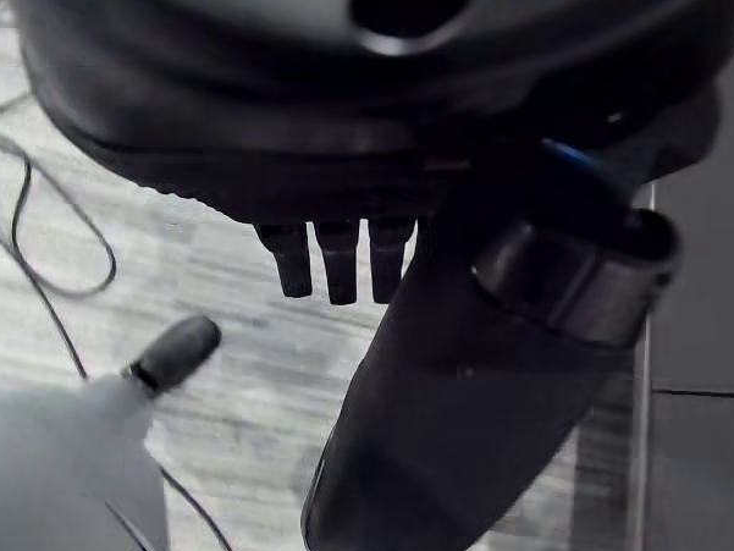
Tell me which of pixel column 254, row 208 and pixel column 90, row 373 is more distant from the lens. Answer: pixel column 90, row 373
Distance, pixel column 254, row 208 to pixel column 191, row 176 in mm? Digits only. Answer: 14
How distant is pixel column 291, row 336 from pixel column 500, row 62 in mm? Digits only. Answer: 603
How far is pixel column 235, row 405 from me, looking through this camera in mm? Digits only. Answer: 585
